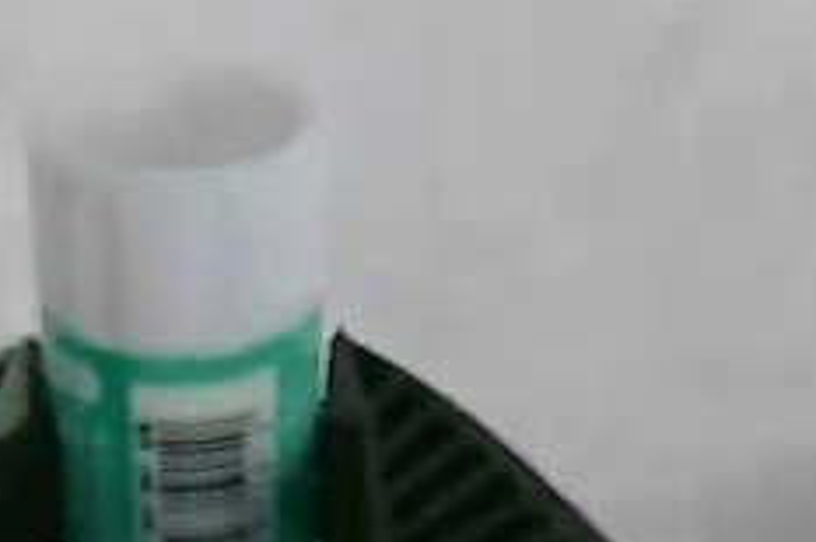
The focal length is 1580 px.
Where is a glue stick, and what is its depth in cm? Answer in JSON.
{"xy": [176, 204], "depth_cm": 10.7}
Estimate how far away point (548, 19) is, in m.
0.20
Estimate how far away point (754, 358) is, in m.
0.22
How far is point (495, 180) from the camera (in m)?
0.21
